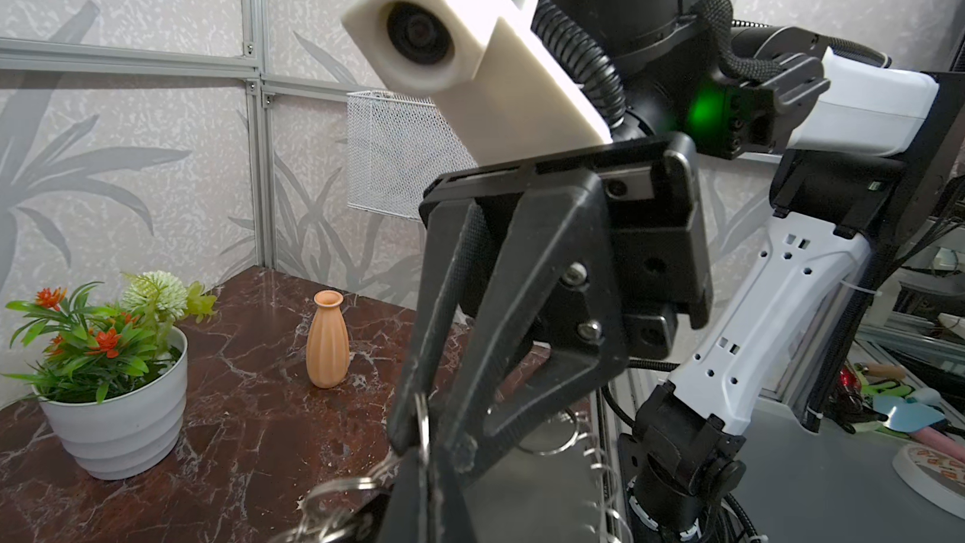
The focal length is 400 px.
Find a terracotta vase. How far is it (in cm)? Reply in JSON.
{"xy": [328, 341], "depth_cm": 54.8}
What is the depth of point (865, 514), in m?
0.48
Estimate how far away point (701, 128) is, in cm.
20.0
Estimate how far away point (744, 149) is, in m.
0.20
